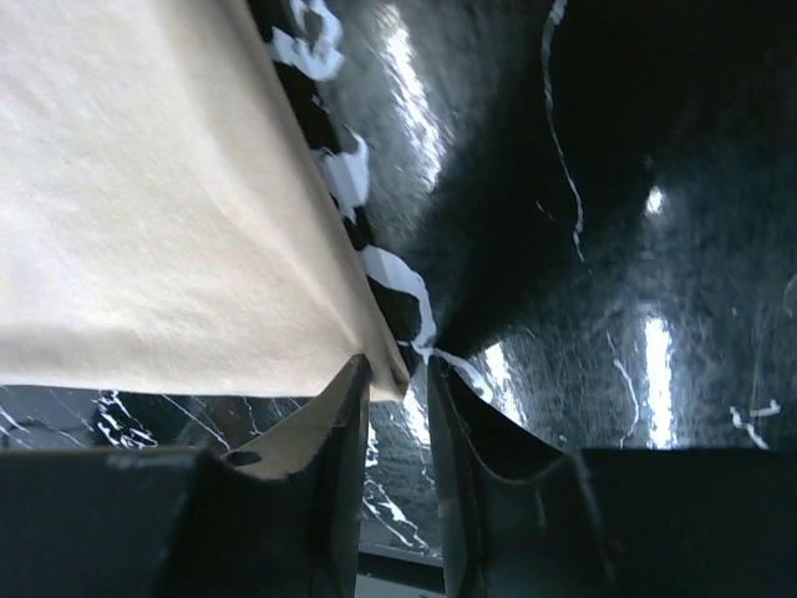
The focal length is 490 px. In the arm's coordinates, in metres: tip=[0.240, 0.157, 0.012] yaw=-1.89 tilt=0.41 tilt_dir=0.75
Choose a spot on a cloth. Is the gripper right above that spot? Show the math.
Cloth: at (178, 258)
Going straight down, the gripper lands at: (399, 363)
Error right in the picture ≈ -0.069 m
Error up in the picture ≈ 0.028 m
Picture right, in the arm's axes = (cos(yaw), sin(yaw)) = (cos(-1.89), sin(-1.89)) = (-0.314, -0.949)
Picture up, in the arm's axes = (-sin(yaw), cos(yaw)) = (0.949, -0.314)
Move = error right × picture right + error up × picture up = -0.069 × (-0.314, -0.949) + 0.028 × (0.949, -0.314) = (0.048, 0.057) m
Goal = tip + move = (0.240, 0.157) + (0.048, 0.057) = (0.288, 0.214) m
Length of the move = √(0.048² + 0.057²) = 0.075 m
Lined up (within 0.02 m)? 0.075 ≥ 0.02, so no
